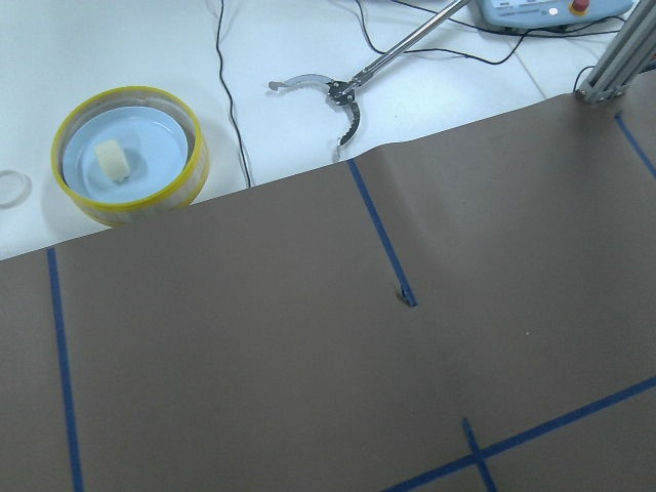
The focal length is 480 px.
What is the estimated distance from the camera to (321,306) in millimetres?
551

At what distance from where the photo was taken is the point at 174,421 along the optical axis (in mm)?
497

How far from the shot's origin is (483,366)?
533mm

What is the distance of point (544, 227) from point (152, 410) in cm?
50.8

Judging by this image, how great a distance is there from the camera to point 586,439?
505mm

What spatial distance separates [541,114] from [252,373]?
52.8cm

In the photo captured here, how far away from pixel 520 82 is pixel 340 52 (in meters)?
0.285

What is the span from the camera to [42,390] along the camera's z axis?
0.500 meters

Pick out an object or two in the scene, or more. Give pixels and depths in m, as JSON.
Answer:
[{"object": "yellow-rimmed dish", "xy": [128, 154], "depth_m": 0.625}]

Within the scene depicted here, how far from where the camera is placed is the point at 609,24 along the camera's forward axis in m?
0.798

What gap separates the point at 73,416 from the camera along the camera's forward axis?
0.484m

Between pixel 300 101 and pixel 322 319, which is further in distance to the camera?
pixel 300 101

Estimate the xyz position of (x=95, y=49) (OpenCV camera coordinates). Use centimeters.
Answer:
(-35.9, -30.6, 73.3)

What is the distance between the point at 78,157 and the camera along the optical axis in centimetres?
61.8

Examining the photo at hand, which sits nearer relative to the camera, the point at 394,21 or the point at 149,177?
the point at 149,177

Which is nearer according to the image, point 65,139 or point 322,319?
point 322,319

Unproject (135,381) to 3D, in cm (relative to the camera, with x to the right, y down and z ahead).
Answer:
(-20.5, 14.3, 50.9)

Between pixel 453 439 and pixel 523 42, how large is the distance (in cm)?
63.0
